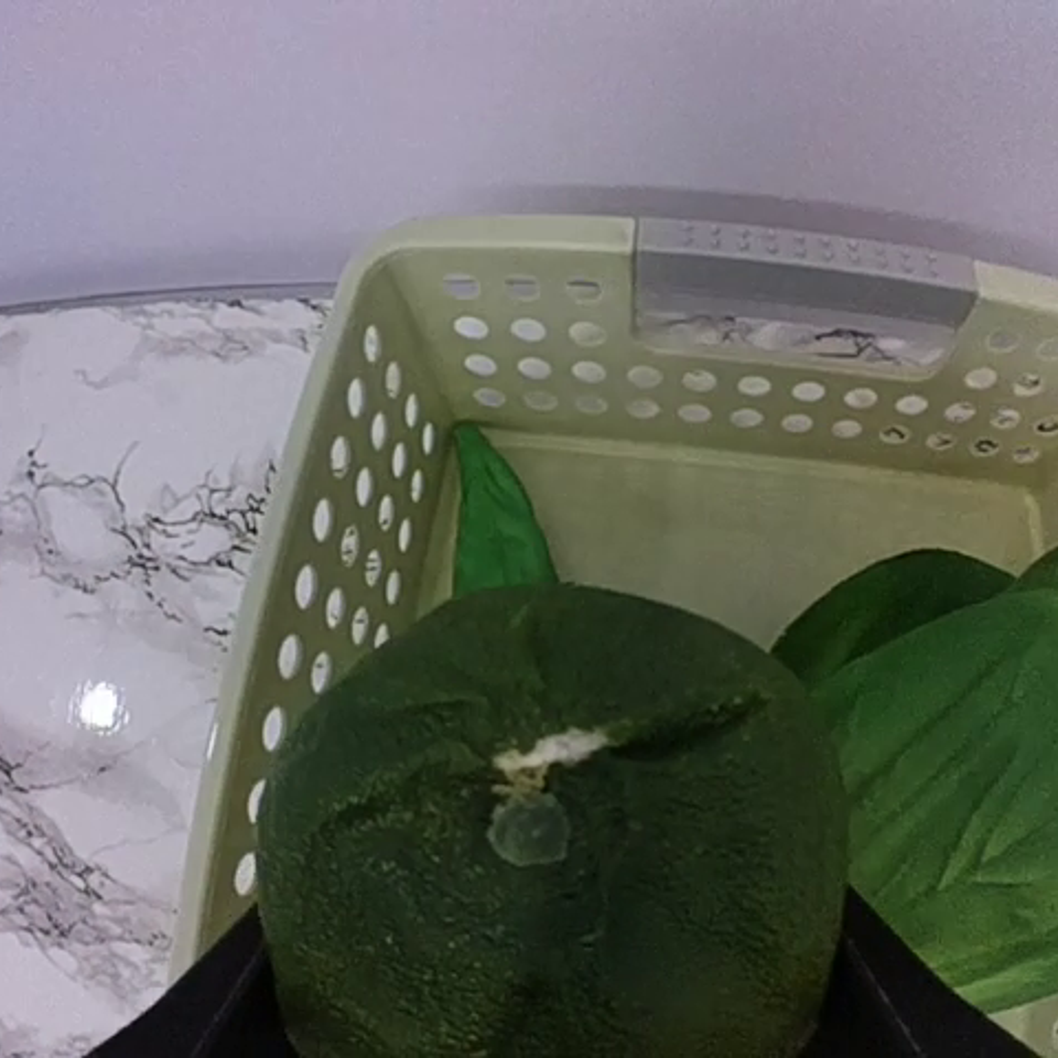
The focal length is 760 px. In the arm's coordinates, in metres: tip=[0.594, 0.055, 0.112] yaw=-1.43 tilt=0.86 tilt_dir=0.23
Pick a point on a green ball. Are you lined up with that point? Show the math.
Green ball: at (549, 829)
Spot straight below the gripper: (538, 908)
Error right in the picture ≈ 0.005 m
Error up in the picture ≈ 0.010 m
Picture right, in the arm's axes = (cos(yaw), sin(yaw)) = (cos(-1.43), sin(-1.43)) = (0.140, -0.990)
Picture up, in the arm's axes = (-sin(yaw), cos(yaw)) = (0.990, 0.140)
Move = error right × picture right + error up × picture up = 0.005 × (0.140, -0.990) + 0.010 × (0.990, 0.140) = (0.011, -0.004) m
Goal = tip + move = (0.594, 0.055) + (0.011, -0.004) = (0.605, 0.051) m
Distance to move = √(0.011² + (-0.004)²) = 0.012 m
Lined up (within 0.02 m)? 0.012 < 0.02, so yes
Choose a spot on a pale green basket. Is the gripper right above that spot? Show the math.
Pale green basket: at (395, 441)
Spot straight below the gripper: (538, 908)
Error right in the picture ≈ -0.040 m
Error up in the picture ≈ 0.104 m
Picture right, in the arm's axes = (cos(yaw), sin(yaw)) = (cos(-1.43), sin(-1.43)) = (0.140, -0.990)
Picture up, in the arm's axes = (-sin(yaw), cos(yaw)) = (0.990, 0.140)
Move = error right × picture right + error up × picture up = -0.040 × (0.140, -0.990) + 0.104 × (0.990, 0.140) = (0.097, 0.054) m
Goal = tip + move = (0.594, 0.055) + (0.097, 0.054) = (0.691, 0.109) m
Distance to move = √(0.097² + 0.054²) = 0.111 m
Lined up (within 0.02 m)? 0.111 ≥ 0.02, so no
